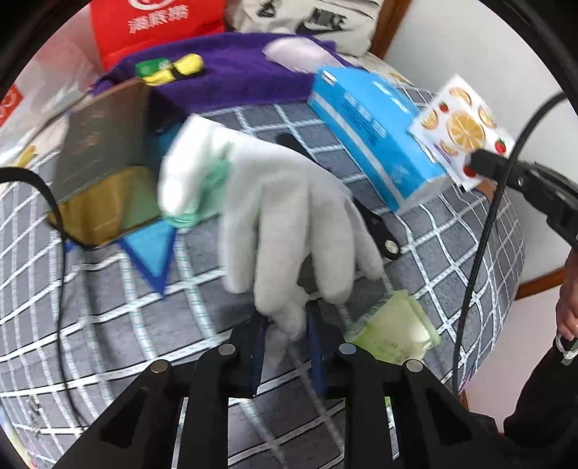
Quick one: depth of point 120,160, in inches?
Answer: That's 3.3 in.
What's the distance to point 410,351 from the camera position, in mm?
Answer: That's 116 mm.
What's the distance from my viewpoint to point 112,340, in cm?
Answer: Roughly 10.4 cm.
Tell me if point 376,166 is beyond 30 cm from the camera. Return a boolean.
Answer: False
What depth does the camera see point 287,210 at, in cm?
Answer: Looks like 10.5 cm.
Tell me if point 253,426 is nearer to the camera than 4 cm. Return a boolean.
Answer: False
